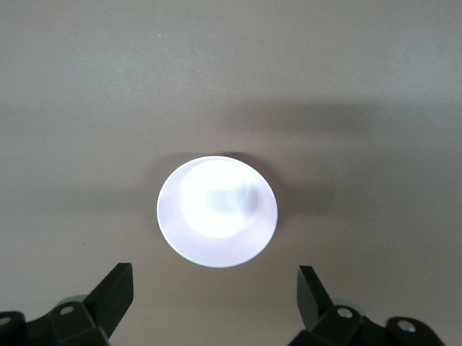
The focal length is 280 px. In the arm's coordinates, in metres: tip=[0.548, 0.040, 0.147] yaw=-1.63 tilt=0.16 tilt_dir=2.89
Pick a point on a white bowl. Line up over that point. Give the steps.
White bowl: pixel (217, 207)
Spot straight below the gripper: (228, 197)
Error right in the image ≈ -0.012 m
Error up in the image ≈ -0.011 m
Image right, in the arm's axes = (cos(yaw), sin(yaw)) = (cos(-1.63), sin(-1.63)) = (-0.059, -0.998)
Image up, in the arm's axes = (-sin(yaw), cos(yaw)) = (0.998, -0.059)
Move = error right × image right + error up × image up = -0.012 × (-0.059, -0.998) + (-0.011) × (0.998, -0.059) = (-0.010, 0.013) m
New position = tip + move = (0.548, 0.040) + (-0.010, 0.013) = (0.538, 0.053) m
Length of the move = √((-0.010)² + 0.013²) = 0.016 m
Lined up already (within 0.02 m)? 0.016 < 0.02, so yes
